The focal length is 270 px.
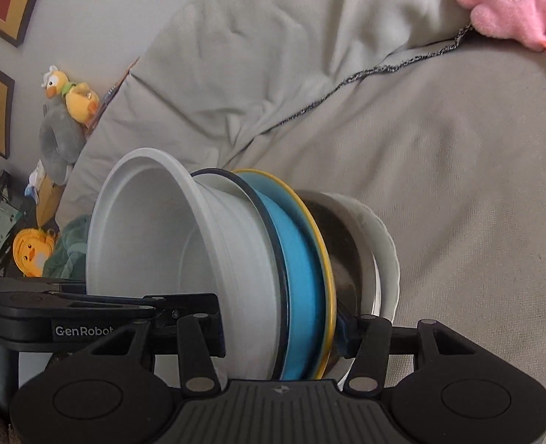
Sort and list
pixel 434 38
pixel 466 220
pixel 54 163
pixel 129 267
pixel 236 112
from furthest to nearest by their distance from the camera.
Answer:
1. pixel 54 163
2. pixel 236 112
3. pixel 434 38
4. pixel 466 220
5. pixel 129 267

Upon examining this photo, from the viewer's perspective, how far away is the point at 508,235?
0.491ft

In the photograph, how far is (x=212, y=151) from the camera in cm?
62.0

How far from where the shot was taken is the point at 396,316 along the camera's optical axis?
186 millimetres

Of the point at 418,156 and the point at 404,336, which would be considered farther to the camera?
the point at 418,156

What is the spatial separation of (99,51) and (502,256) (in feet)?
3.236

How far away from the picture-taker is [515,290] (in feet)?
0.430

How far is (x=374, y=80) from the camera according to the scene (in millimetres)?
340

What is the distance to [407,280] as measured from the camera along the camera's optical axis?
7.62 inches

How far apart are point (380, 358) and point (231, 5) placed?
461 mm

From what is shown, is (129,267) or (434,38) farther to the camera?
(434,38)

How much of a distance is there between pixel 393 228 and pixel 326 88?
272 millimetres

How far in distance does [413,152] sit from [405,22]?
22.5cm

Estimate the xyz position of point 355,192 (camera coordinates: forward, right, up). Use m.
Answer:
(0.269, 0.083, 0.031)

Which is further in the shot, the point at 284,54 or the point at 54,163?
the point at 54,163

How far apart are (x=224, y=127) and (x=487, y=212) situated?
1.637 feet

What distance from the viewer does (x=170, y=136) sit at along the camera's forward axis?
58.5 centimetres

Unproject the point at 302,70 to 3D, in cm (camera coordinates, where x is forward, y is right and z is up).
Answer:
(40.1, 4.6, 24.6)

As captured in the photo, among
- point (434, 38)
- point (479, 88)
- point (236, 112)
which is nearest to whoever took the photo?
point (479, 88)

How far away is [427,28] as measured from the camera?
0.277 meters

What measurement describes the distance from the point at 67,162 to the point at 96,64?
0.376 metres

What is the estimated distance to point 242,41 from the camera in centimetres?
37.5

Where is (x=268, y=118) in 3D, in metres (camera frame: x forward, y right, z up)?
(0.468, -0.008, 0.184)
